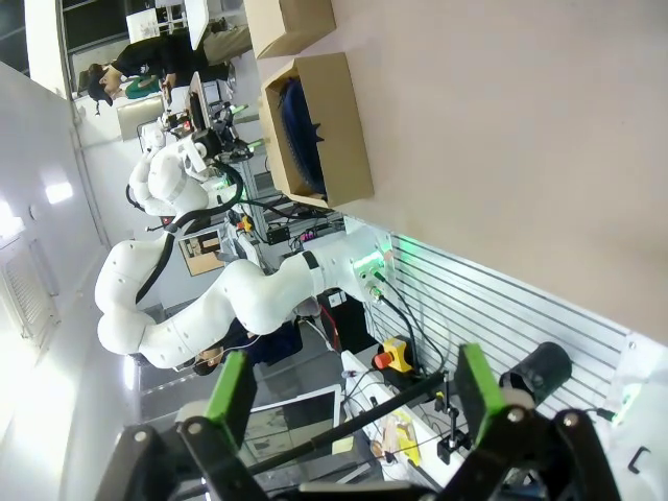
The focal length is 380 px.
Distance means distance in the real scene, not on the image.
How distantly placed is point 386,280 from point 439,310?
0.576ft

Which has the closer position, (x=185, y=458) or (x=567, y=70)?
(x=185, y=458)

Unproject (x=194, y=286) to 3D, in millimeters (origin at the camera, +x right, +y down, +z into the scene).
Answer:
(-1965, 407, 5012)

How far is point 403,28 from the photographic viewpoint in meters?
0.400

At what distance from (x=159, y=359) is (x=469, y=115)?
0.816 m

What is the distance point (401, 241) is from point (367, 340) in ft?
5.749

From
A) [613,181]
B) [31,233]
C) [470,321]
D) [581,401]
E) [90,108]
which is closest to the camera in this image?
[613,181]

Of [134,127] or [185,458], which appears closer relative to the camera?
[185,458]

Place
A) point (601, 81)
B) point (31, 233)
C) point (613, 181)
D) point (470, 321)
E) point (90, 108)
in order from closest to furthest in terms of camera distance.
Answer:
point (601, 81), point (613, 181), point (470, 321), point (31, 233), point (90, 108)

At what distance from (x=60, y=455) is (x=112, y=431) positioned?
3.506ft

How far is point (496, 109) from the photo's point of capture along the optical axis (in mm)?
332

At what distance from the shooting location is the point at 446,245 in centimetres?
48.7

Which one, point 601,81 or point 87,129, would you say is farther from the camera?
point 87,129

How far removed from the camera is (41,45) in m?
3.658

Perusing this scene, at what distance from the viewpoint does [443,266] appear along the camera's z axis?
28.89 inches

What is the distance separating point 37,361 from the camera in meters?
2.087

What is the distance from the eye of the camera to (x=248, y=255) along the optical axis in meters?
2.617

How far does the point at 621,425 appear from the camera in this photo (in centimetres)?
31.7

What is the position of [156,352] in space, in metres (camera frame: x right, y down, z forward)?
(-0.423, 0.224, 0.802)

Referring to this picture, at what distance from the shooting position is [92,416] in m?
2.573

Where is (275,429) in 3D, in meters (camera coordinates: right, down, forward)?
(-0.173, 0.499, 1.003)

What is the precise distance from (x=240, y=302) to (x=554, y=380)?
0.624 m

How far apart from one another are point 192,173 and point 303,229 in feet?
5.802
